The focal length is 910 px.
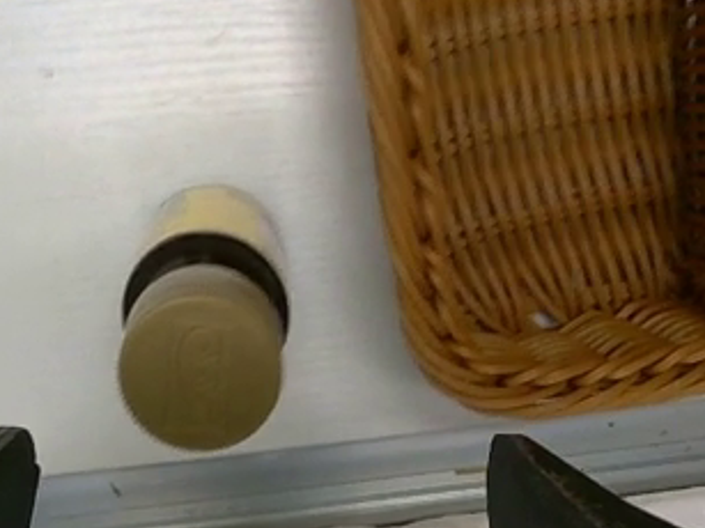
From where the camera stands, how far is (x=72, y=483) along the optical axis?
303mm

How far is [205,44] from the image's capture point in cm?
28.7

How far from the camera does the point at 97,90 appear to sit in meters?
0.284

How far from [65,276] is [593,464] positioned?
0.643ft

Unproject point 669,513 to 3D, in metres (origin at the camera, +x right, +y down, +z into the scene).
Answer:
(0.115, 0.091, 0.328)

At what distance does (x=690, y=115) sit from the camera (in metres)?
0.292

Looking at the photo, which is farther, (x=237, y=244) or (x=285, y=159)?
(x=285, y=159)

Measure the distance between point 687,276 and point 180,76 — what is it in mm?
177

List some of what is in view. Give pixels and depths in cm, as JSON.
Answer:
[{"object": "aluminium rail", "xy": [425, 471], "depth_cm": 31.7}, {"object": "small brown bottle", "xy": [200, 329], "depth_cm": 14.9}, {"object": "wicker tray", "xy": [536, 308], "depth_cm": 30.6}]

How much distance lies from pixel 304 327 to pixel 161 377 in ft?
0.516

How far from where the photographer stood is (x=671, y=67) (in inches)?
11.84

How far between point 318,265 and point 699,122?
12.6cm

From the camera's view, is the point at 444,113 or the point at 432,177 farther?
the point at 444,113

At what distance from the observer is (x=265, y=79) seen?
291 mm

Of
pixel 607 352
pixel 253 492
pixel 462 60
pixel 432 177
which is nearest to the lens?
pixel 432 177

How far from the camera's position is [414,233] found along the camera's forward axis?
9.52 inches

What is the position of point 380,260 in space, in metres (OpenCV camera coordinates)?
(0.009, -0.001, 0.305)

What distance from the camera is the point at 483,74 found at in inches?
11.49
